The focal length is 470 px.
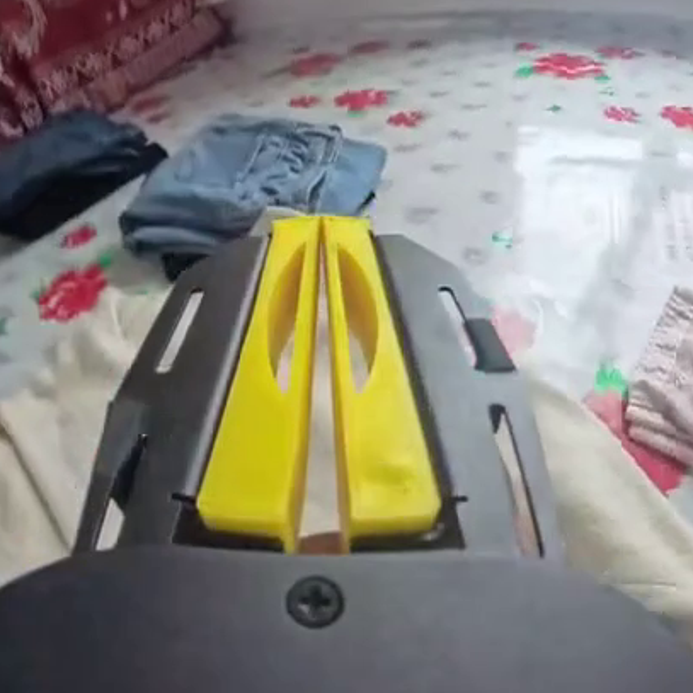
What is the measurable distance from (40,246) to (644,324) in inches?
44.15

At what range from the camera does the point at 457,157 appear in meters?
0.870

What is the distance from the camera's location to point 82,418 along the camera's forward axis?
543mm

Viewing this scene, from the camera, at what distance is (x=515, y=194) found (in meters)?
0.761

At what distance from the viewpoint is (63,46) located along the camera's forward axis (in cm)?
123.6

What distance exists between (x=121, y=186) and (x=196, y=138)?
11.95 inches

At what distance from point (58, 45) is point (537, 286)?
65.78 inches

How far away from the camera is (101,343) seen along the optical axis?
1.933ft

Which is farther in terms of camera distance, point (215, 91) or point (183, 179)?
point (215, 91)

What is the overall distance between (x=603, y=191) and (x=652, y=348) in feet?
1.151

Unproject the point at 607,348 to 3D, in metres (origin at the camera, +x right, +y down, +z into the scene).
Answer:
(0.314, 0.014, 0.541)

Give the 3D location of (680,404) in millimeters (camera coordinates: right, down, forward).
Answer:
(350, 77, 445)

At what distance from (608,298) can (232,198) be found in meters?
0.568

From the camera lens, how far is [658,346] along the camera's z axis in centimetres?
51.3

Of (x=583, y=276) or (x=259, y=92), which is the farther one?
(x=259, y=92)

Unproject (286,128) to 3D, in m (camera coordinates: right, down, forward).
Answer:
(-0.103, -0.383, 0.779)

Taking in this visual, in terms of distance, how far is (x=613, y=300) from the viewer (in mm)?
585

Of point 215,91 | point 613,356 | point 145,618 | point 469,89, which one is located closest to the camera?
point 145,618

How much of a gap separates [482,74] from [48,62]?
142.2cm

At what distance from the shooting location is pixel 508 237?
2.286ft

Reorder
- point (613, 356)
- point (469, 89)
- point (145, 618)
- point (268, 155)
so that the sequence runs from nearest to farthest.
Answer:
point (145, 618), point (613, 356), point (268, 155), point (469, 89)

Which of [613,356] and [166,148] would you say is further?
[166,148]

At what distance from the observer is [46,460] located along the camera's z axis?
50.5 cm
